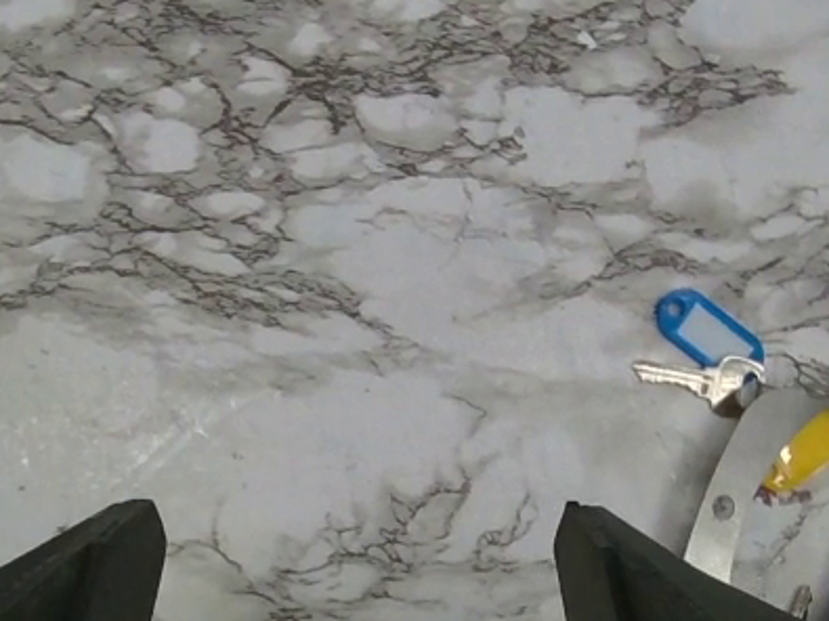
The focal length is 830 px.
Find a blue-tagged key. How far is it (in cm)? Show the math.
Position in the image: (697, 326)
Edges: (691, 356), (725, 313)
Size in pixels = √((725 − 691)² + (356 − 313)²) = 55 px
True size ≈ 2.2 cm
Distance from the camera = focal length × true size ÷ size in pixels = 830 × 2.2 ÷ 55 = 33.2 cm
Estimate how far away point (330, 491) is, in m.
0.303
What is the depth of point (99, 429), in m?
0.294
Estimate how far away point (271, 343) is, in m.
0.305
